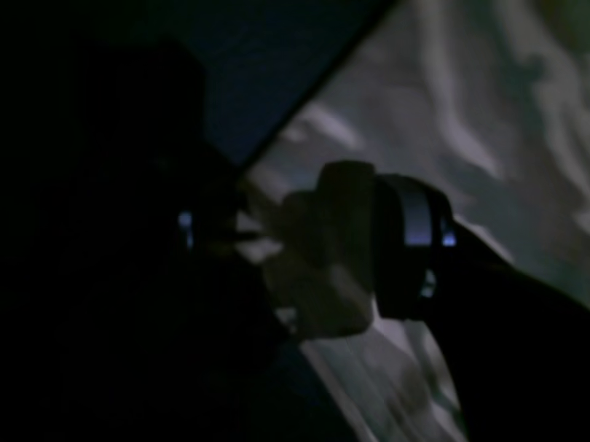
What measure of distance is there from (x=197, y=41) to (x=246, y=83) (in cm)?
2.2

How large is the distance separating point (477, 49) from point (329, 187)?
0.07 meters

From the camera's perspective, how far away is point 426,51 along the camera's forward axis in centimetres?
12.1

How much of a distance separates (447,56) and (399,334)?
118 mm

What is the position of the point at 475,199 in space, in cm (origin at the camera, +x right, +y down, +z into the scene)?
(7.3, -0.9, 13.2)

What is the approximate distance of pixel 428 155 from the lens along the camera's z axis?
128mm

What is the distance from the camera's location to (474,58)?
0.12 meters

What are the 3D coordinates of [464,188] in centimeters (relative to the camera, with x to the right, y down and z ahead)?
(6.8, -1.3, 13.1)

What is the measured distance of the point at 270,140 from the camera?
12.9 cm

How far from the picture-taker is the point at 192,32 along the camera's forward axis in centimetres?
12.1

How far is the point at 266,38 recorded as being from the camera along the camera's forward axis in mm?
121

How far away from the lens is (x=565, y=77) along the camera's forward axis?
12.1 centimetres

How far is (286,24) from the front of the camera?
0.12m

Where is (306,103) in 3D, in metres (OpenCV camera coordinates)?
(0.005, -0.044, 0.126)

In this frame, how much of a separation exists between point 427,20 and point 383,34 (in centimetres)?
1.7

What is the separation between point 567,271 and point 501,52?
0.10 m

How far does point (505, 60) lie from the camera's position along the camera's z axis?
121mm

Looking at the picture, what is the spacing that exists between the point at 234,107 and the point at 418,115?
70mm
